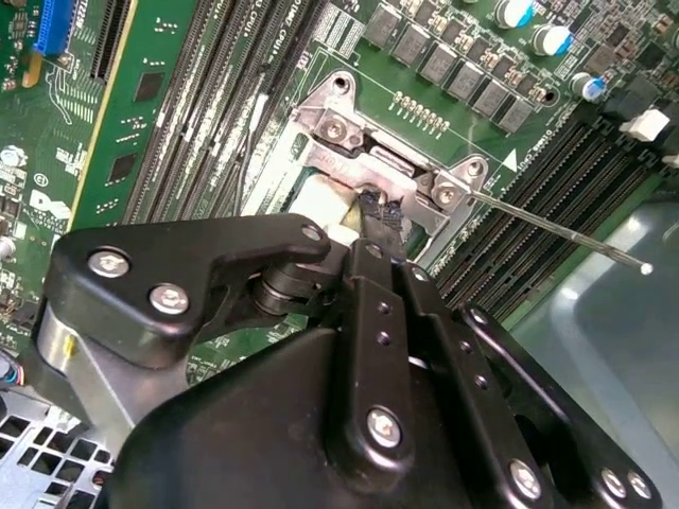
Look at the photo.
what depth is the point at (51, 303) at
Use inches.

Roughly 2.7in.

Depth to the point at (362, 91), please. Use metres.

Roughly 0.139m.

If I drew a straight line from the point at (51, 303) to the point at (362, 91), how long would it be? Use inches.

Roughly 4.3in.

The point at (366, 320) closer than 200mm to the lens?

Yes.

